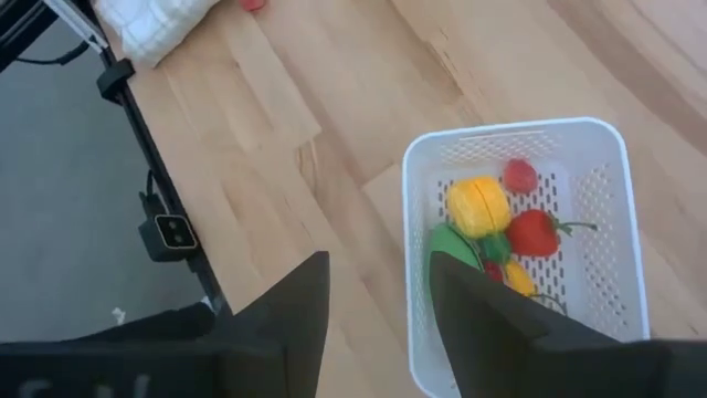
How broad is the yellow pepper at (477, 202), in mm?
47 millimeters

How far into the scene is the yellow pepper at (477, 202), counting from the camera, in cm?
29.5 centimeters

